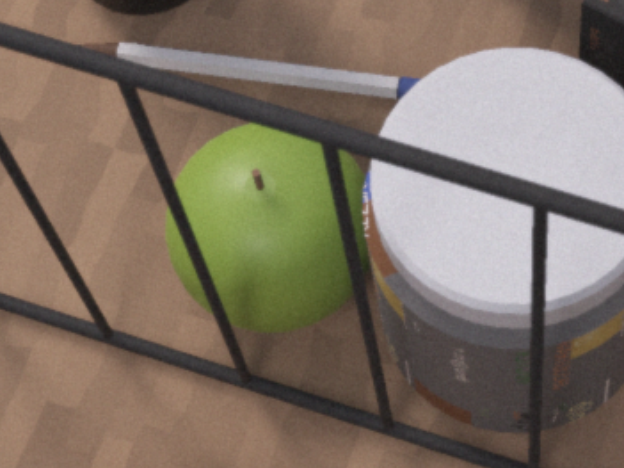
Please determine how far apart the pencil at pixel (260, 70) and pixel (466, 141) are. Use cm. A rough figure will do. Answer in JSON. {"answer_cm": 14}
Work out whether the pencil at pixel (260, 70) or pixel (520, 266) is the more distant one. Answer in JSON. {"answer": "pencil at pixel (260, 70)"}
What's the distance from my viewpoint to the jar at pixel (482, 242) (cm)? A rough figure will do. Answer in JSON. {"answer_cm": 50}
